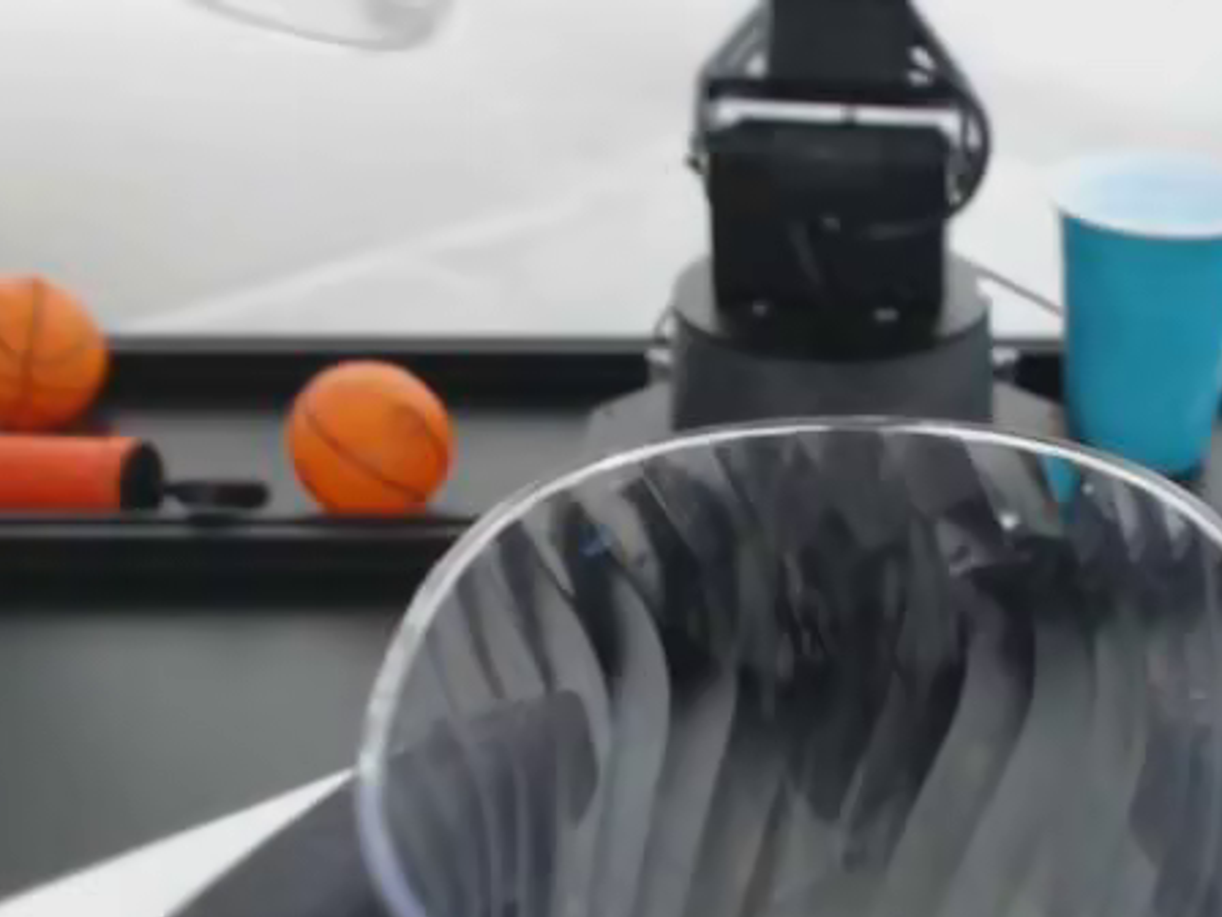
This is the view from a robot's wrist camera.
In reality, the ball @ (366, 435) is 6.1 centimeters wide.
